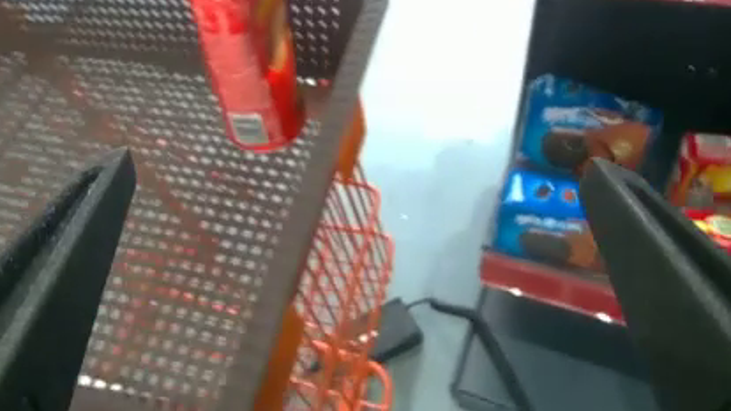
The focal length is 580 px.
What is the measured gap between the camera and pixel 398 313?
1.132 meters

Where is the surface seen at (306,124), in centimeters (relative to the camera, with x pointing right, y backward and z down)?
(-4.6, -44.6, -6.3)

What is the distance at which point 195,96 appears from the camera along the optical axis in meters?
0.475

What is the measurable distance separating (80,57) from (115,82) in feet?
0.187

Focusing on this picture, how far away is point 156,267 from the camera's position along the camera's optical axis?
1.267ft

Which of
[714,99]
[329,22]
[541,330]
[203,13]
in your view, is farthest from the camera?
[541,330]

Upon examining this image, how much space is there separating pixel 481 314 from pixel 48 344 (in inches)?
40.84

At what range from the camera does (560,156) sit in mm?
696

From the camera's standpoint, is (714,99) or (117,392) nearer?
(117,392)

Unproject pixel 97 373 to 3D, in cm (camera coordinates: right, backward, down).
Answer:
(-16.6, -34.2, 10.4)

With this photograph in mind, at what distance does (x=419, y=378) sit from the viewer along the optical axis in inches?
43.32

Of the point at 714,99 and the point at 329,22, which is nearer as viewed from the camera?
the point at 329,22

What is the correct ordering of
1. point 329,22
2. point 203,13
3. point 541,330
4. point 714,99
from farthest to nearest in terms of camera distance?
point 541,330
point 714,99
point 329,22
point 203,13

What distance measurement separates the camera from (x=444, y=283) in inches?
47.88

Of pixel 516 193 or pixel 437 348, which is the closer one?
pixel 516 193

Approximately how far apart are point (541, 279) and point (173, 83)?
43.2 cm

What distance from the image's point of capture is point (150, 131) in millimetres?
456

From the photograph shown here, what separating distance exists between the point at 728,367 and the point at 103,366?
1.127 feet

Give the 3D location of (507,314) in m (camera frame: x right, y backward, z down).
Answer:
(0.256, -1.074, 0.199)

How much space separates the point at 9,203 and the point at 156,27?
188mm

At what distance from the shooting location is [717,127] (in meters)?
0.660

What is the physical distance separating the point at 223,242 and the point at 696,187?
513 millimetres

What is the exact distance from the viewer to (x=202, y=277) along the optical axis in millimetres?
379
